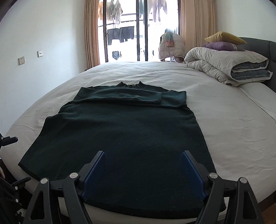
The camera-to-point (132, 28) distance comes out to 232 cm.
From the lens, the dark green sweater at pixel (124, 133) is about 30 cm away.
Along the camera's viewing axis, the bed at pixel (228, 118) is 36 cm out.
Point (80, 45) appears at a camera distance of 198 cm.
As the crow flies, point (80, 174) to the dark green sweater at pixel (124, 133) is 22 cm.
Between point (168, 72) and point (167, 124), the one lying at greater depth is point (168, 72).
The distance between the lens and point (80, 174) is 7 cm.
